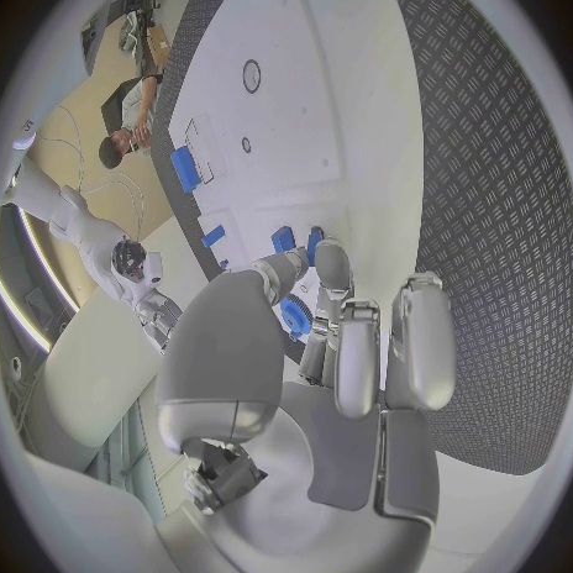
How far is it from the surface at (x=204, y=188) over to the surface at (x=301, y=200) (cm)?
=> 21.4
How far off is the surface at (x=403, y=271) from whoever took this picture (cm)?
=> 10.3
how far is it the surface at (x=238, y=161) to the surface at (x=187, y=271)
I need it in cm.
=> 155.6
